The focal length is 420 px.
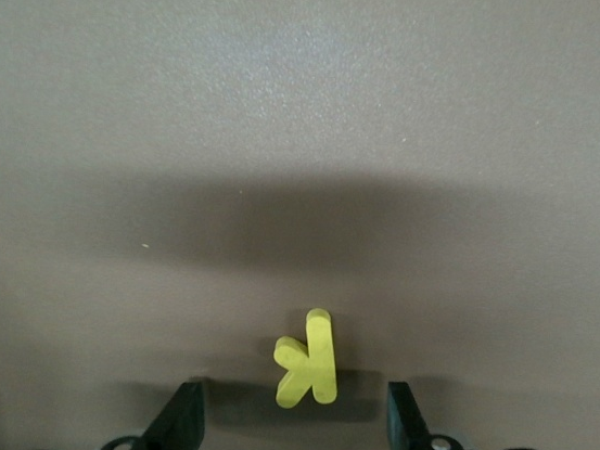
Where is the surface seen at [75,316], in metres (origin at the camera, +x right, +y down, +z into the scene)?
(-0.079, 0.032, 0.150)

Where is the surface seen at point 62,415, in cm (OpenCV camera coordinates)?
(-8.8, 7.1, 15.7)

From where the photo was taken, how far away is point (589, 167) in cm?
13.7

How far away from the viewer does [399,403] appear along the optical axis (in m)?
0.132

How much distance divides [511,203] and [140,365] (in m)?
0.143

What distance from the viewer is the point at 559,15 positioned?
129mm

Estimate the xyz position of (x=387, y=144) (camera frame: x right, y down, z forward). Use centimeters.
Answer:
(2.9, -2.6, 13.7)

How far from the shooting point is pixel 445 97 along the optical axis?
0.134 m

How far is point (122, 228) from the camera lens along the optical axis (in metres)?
0.144

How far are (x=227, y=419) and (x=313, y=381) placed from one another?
0.123 ft

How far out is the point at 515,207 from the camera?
0.140 meters

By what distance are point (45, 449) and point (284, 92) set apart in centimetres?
15.9

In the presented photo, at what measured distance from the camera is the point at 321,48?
0.133 metres

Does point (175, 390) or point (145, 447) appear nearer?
point (145, 447)

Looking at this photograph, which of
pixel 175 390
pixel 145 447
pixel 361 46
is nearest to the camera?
pixel 145 447

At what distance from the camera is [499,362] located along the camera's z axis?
0.494 feet

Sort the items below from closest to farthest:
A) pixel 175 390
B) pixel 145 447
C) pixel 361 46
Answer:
pixel 145 447 → pixel 361 46 → pixel 175 390

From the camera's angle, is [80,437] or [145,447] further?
[80,437]

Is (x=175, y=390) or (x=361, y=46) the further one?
(x=175, y=390)

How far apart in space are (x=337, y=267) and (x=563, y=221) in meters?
0.080

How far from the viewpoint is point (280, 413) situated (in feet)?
0.512

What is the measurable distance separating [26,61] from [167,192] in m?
0.057
